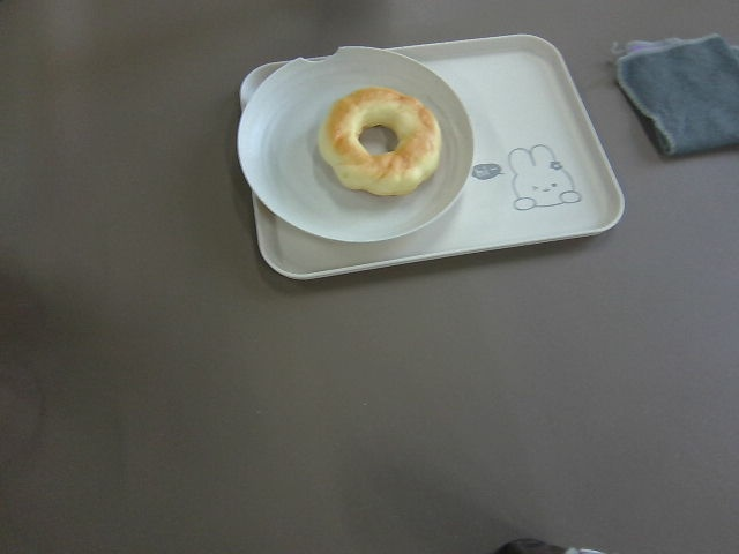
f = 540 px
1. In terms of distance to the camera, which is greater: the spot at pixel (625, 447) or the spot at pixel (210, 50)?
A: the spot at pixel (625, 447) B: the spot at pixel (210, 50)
B
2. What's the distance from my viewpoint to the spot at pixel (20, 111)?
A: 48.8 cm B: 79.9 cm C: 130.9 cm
A
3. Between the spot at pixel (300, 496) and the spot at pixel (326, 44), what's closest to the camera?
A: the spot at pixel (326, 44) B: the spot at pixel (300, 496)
B
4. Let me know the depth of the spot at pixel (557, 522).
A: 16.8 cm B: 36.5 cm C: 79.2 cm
B
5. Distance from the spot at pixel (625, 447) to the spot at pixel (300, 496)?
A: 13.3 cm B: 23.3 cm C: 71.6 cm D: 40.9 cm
B
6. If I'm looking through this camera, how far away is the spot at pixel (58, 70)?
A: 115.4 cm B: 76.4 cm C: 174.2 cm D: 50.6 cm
D
